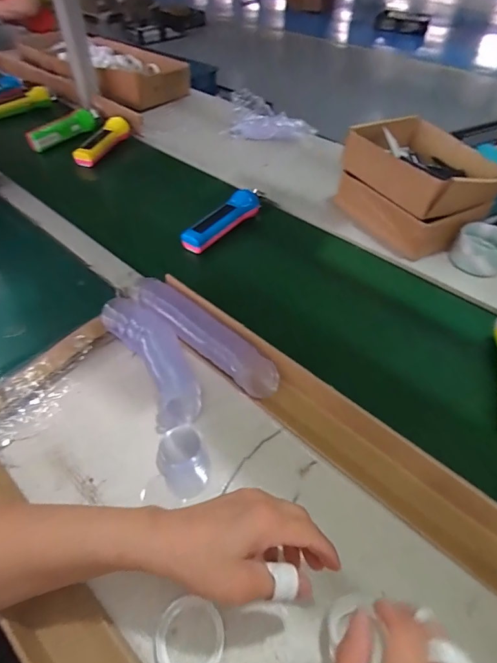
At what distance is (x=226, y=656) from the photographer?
34.2 centimetres

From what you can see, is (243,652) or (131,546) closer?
(131,546)

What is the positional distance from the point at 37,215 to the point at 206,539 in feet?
2.18

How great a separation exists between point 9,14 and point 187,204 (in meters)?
1.93

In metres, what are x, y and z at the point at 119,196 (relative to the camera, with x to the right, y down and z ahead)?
(-0.307, -0.324, 0.905)

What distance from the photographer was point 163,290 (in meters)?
0.53

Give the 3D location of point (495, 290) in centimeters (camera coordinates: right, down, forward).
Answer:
(39.3, -6.8, 62.3)

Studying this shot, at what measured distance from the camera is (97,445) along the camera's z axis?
44.9 centimetres

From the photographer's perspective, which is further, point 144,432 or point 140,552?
point 144,432

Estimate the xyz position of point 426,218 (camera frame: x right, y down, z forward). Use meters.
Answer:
(0.279, -0.179, 0.602)

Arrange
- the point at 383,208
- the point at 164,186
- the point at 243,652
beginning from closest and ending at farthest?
1. the point at 243,652
2. the point at 383,208
3. the point at 164,186

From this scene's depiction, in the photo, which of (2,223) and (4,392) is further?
(2,223)

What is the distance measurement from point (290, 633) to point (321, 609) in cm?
3.1

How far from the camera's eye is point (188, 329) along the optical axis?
1.647 ft

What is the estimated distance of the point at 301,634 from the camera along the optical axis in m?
0.35

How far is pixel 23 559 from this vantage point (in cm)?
28.2

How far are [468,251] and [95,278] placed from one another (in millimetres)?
603

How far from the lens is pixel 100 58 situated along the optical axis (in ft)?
3.89

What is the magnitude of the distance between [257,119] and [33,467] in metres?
0.93

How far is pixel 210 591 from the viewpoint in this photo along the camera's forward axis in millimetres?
276

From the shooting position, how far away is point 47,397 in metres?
0.48

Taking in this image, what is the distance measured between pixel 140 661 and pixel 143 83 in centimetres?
119.6

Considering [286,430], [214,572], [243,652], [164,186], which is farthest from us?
[164,186]
